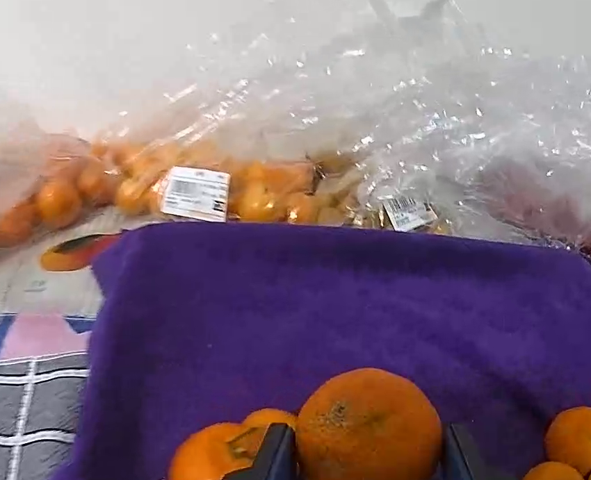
* **lens-to-spot at (312, 479) distance:** 100 millimeters
* **the spot at (366, 167)-the spot at (508, 355) closer to camera:** the spot at (508, 355)
* **Distance (the spot at (312, 479), the spot at (54, 437)):** 147 millimeters
* **foreground pick, the spot at (197, 351) vs the spot at (325, 23):** the spot at (197, 351)
* **measured depth of the spot at (54, 437):** 171 millimeters
* **distance camera to the spot at (170, 436):** 180 millimeters
* **the spot at (325, 23) distance from the spot at (508, 355):** 266 millimeters
